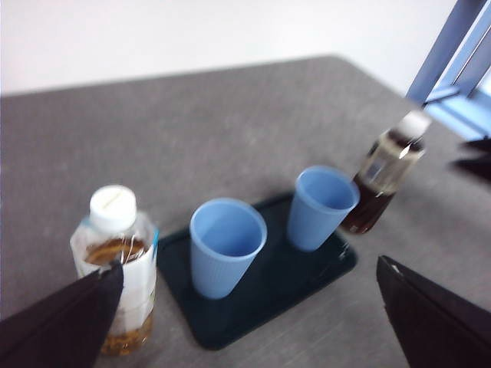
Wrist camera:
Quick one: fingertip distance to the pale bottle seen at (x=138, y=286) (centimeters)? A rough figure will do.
19

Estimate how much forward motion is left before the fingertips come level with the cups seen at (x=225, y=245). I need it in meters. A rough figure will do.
0.28

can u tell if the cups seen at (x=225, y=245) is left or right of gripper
left

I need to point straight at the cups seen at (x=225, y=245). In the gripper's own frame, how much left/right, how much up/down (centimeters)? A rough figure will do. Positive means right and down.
(-3, 16)

